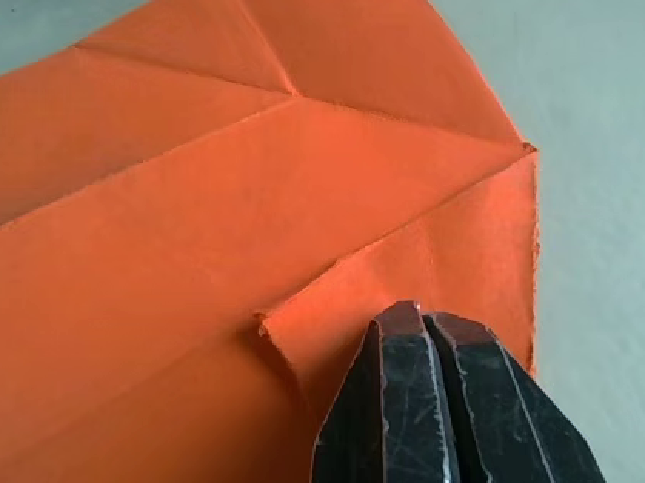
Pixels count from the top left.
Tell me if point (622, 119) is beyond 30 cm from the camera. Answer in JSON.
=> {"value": false}
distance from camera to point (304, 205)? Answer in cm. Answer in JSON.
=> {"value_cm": 12.0}
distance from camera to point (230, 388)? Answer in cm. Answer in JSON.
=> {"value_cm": 9.9}
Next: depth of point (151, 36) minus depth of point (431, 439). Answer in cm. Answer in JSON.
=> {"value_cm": 8.6}
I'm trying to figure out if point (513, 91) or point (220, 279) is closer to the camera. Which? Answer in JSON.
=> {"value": "point (220, 279)"}
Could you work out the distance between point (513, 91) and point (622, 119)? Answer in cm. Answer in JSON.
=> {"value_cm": 2.6}
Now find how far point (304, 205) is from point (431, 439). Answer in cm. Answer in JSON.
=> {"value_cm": 6.6}
